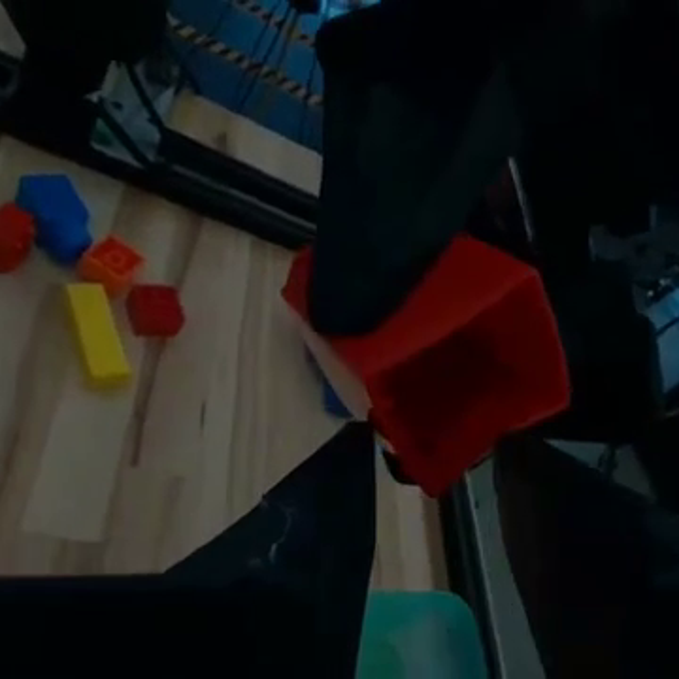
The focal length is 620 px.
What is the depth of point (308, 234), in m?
0.596
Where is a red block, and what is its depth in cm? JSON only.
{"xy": [459, 366], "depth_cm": 11.3}
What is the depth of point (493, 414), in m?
0.109
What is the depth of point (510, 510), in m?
0.097
